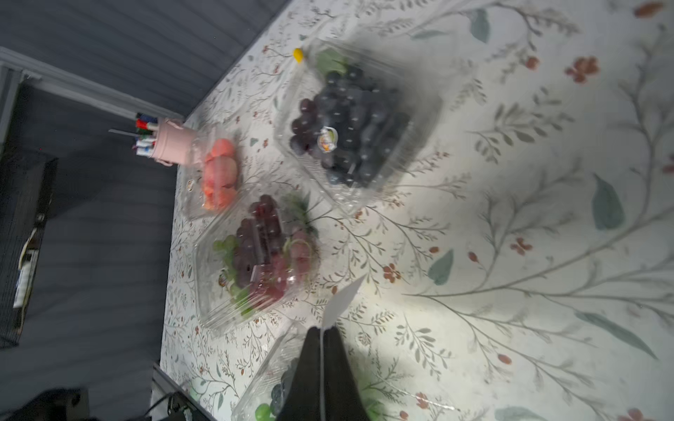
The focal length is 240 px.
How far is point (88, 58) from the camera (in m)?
0.59
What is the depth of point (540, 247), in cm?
17.0
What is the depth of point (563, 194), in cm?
16.5
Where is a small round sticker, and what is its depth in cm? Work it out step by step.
Position in the image: (328, 136)
Endpoints: (325, 152), (329, 127)
Size in the image = √((329 - 325)² + (152 - 127)²) = 25 px
Actual size ≈ 2.3 cm
Depth = focal length · actual size / size in the image = 240 · 2.3 / 25 = 22.1 cm
